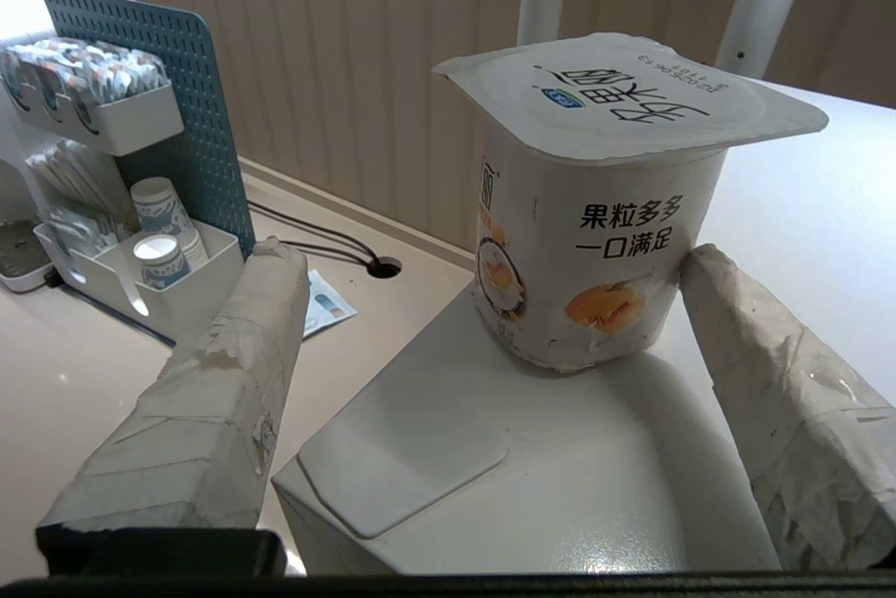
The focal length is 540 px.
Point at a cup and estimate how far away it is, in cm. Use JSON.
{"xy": [156, 250], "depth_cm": 70.2}
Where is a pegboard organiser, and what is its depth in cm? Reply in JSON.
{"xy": [193, 159], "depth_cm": 74.6}
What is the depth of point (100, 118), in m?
0.620
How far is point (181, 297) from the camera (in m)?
0.729
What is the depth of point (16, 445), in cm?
64.0
